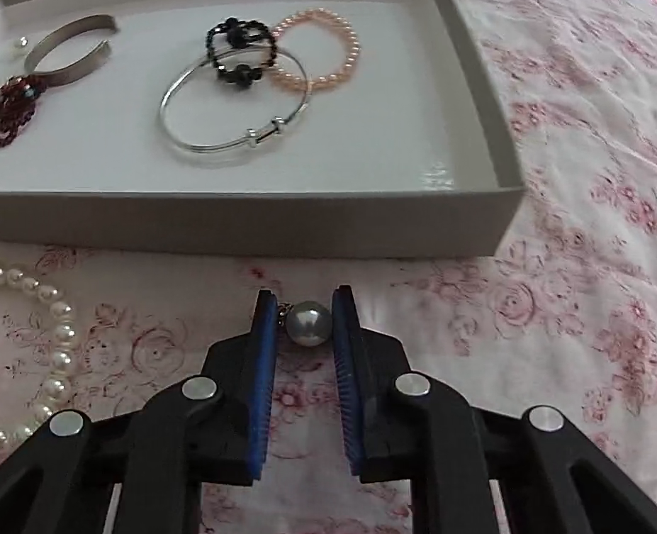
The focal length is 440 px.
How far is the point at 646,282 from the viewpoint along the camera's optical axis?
0.430ft

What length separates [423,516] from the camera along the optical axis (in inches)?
2.34

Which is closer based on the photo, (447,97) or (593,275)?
(593,275)

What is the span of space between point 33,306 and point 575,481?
0.533ft

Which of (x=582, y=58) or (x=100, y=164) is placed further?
(x=582, y=58)

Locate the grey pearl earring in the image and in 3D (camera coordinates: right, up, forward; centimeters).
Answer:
(307,323), at (-0.6, -1.6, 12.0)

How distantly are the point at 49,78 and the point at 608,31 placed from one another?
353 mm

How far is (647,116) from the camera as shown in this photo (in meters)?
0.18

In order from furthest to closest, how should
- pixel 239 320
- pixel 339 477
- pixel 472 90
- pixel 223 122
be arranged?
pixel 223 122
pixel 472 90
pixel 239 320
pixel 339 477

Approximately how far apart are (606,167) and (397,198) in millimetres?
117

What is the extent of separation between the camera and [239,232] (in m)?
0.12

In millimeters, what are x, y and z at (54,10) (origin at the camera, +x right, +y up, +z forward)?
(-200, 178, 230)

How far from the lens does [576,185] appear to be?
154 millimetres

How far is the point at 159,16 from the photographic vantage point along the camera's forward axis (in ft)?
0.73

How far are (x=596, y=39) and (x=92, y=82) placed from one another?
305 mm

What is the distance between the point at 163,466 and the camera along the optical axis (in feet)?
0.20

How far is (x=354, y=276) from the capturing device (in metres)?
0.14

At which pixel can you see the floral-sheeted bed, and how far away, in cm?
(624, 230), 14.3 cm

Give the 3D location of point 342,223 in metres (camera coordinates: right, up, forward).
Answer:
(0.004, 0.012, 0.118)
